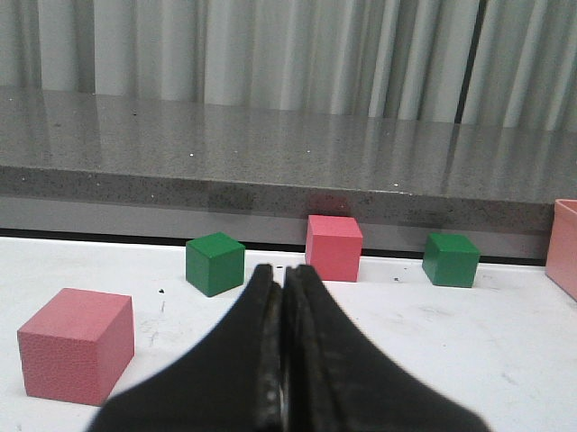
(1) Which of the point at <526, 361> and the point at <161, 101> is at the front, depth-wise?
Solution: point at <526, 361>
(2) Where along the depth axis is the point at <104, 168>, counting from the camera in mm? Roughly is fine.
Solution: 563
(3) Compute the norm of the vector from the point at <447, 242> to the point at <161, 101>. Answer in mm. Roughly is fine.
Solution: 816
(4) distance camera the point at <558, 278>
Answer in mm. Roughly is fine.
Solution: 565
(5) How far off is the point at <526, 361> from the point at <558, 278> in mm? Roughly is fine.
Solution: 190
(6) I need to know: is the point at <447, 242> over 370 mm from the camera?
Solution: Yes
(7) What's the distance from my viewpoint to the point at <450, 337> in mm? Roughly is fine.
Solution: 449
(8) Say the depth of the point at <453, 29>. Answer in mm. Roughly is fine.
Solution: 1113
